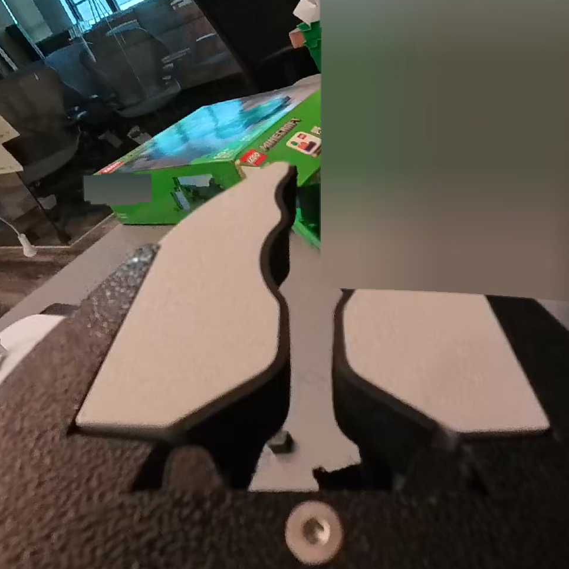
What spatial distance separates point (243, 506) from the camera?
57 millimetres

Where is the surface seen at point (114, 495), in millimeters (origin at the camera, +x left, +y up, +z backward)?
(20, -24, -62)

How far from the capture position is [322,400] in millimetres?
283

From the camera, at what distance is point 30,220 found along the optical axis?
3452 millimetres

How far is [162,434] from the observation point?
0.223 feet

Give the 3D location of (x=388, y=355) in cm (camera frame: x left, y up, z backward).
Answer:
(-1.6, -1.0, -7.6)

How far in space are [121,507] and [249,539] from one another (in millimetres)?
14

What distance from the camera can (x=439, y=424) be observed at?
0.067m

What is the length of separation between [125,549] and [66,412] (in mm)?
23

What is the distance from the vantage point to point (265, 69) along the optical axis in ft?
4.268

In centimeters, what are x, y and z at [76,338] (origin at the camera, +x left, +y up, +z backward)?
(3.3, -0.7, -8.0)

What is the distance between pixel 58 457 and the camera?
0.217 feet

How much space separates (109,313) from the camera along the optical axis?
84mm

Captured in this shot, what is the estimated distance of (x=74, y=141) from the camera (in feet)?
9.564
